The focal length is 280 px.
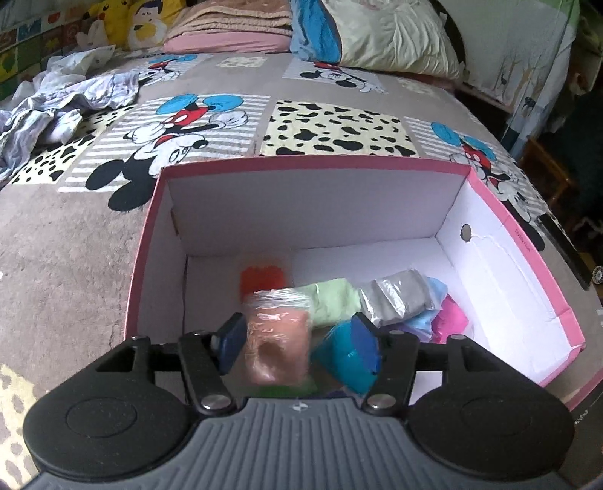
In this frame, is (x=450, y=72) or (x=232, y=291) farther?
(x=450, y=72)

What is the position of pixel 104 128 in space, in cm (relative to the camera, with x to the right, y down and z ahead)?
(-39.0, -24.5, 42.7)

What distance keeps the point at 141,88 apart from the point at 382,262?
75.3 centimetres

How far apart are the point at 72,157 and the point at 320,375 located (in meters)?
0.520

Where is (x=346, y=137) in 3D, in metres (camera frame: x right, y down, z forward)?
(0.079, -0.191, 0.442)

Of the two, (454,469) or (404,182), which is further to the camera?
(404,182)

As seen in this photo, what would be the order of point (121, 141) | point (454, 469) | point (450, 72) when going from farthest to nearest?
1. point (450, 72)
2. point (121, 141)
3. point (454, 469)

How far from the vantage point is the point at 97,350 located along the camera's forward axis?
7.36 inches

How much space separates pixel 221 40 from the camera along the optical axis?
830mm

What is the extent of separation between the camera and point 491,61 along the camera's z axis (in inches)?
44.42

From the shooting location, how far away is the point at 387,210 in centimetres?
26.0

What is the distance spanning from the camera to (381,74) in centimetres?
81.0

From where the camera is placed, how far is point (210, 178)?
0.199m

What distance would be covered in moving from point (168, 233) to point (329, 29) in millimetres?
965

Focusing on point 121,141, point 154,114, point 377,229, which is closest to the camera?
point 377,229

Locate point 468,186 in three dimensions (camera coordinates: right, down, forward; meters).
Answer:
(0.168, -0.064, 0.238)

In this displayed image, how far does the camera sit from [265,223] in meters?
0.244

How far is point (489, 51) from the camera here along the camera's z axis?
1082mm

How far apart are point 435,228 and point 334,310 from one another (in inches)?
6.63

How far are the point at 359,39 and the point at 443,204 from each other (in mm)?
815

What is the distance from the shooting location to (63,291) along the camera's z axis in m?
0.215

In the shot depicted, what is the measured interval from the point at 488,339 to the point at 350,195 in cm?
19.7

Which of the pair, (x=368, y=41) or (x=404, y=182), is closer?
(x=404, y=182)
